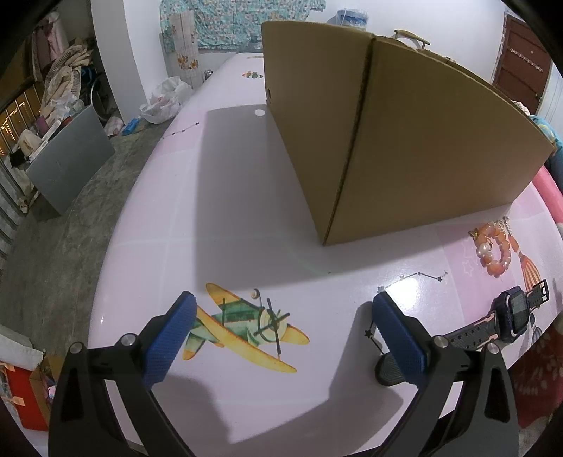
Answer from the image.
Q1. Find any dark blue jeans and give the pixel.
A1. No dark blue jeans in this image.

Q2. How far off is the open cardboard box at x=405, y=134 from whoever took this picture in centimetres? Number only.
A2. 6.4

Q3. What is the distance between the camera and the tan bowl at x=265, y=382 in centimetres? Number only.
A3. Can't see any tan bowl.

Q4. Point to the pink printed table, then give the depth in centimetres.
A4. x=246, y=211, 14.7 cm

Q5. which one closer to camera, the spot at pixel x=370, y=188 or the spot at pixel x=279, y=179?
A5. spot at pixel x=370, y=188

